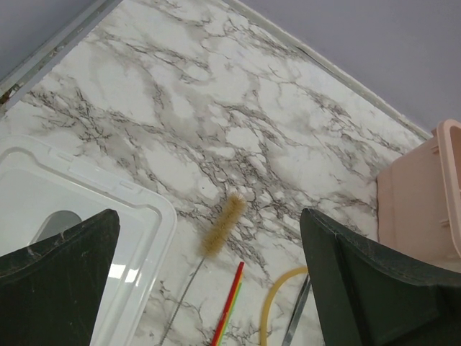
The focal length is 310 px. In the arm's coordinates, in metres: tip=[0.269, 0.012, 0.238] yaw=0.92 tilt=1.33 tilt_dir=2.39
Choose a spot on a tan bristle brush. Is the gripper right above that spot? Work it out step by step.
Tan bristle brush: at (215, 238)
Where the gripper would land: (141, 274)
Error right in the picture ~ 0.081 m
Error up in the picture ~ 0.044 m
Picture right, in the arm's axes = (cos(yaw), sin(yaw)) = (cos(0.92), sin(0.92)) = (0.606, 0.796)
Picture up, in the arm's axes = (-sin(yaw), cos(yaw)) = (-0.796, 0.606)
Move = error right * picture right + error up * picture up = 0.081 * (0.606, 0.796) + 0.044 * (-0.796, 0.606) = (0.014, 0.091) m
New position = tip + move = (0.269, 0.012) + (0.014, 0.091) = (0.283, 0.103) m
Length of the move = sqrt(0.014**2 + 0.091**2) = 0.092 m
Lined up (within 0.02 m)? 0.092 >= 0.02, so no
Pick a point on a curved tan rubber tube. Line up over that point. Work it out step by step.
Curved tan rubber tube: at (266, 303)
Where the gripper would land: (141, 274)
Error right in the picture ~ 0.155 m
Error up in the picture ~ -0.025 m
Picture right, in the arm's axes = (cos(yaw), sin(yaw)) = (cos(0.92), sin(0.92)) = (0.606, 0.796)
Picture up, in the arm's axes = (-sin(yaw), cos(yaw)) = (-0.796, 0.606)
Move = error right * picture right + error up * picture up = 0.155 * (0.606, 0.796) + (-0.025) * (-0.796, 0.606) = (0.114, 0.108) m
New position = tip + move = (0.269, 0.012) + (0.114, 0.108) = (0.383, 0.120) m
Length of the move = sqrt(0.114**2 + 0.108**2) = 0.157 m
Already lined up (within 0.02 m)? 0.157 >= 0.02, so no
